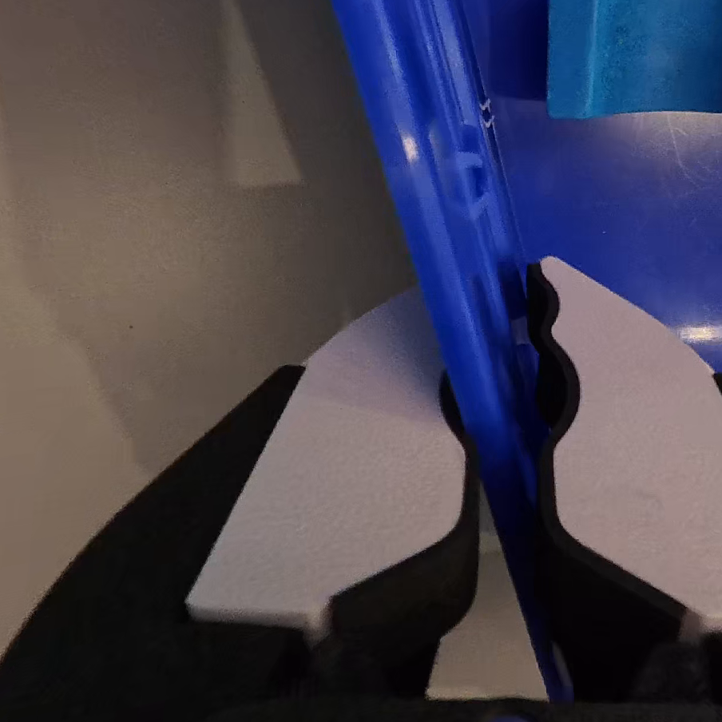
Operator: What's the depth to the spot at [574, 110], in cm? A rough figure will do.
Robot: 13 centimetres
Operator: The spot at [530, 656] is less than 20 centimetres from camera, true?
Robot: No
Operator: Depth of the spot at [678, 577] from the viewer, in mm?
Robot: 63 millimetres
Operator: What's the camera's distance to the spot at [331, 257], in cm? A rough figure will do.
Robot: 18 centimetres
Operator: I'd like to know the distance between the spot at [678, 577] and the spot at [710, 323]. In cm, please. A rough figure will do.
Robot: 14 centimetres
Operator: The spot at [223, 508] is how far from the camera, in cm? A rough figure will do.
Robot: 8 centimetres
